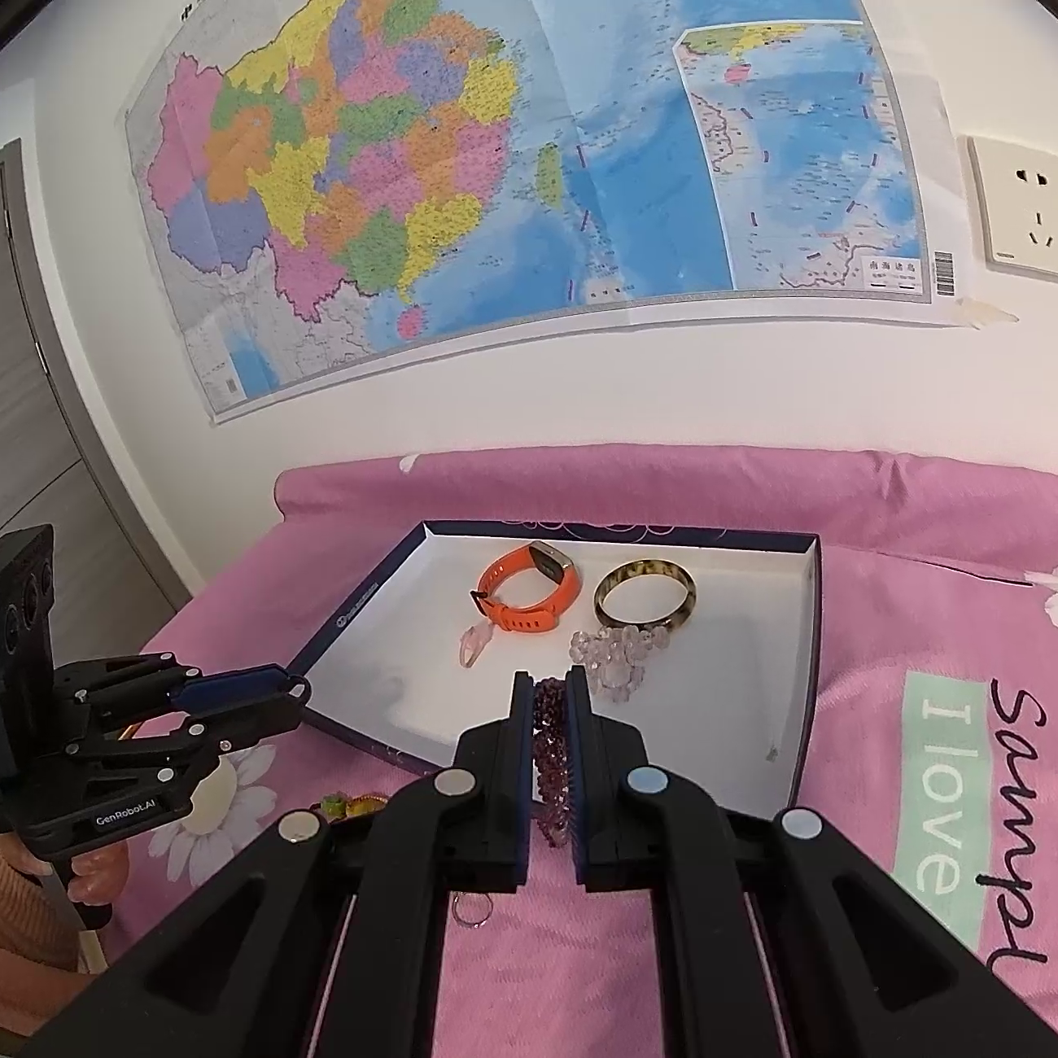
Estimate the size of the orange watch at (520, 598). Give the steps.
Actual span: about 6.2 cm
Opposite edges: (500, 627), (556, 549)
Span in the image = sqrt((556 - 500)^2 + (627 - 549)^2) = 96 px
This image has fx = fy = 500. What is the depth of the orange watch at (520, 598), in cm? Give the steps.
Depth = focal length * actual span / span in the image = 500 * 6.2 / 96 = 32.3 cm
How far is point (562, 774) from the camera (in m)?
0.12
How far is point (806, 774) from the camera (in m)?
0.19
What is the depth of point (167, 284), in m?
0.52
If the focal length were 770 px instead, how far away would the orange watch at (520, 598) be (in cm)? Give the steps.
Depth = focal length * actual span / span in the image = 770 * 6.2 / 96 = 49.7 cm
